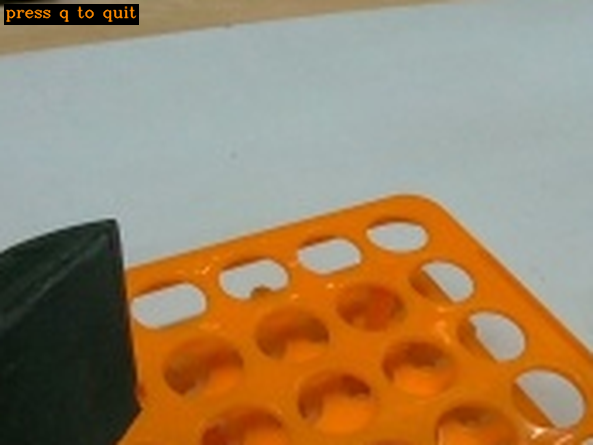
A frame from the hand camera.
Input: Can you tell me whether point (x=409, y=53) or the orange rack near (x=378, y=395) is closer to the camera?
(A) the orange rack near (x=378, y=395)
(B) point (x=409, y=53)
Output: A
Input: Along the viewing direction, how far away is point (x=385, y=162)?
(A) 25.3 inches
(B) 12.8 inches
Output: B
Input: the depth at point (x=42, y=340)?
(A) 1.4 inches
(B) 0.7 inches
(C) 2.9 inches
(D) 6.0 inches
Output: C
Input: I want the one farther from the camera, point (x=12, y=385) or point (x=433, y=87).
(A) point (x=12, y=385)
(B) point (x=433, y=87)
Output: B
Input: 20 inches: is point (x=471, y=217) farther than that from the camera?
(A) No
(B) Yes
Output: A
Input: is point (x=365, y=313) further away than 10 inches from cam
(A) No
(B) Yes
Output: A
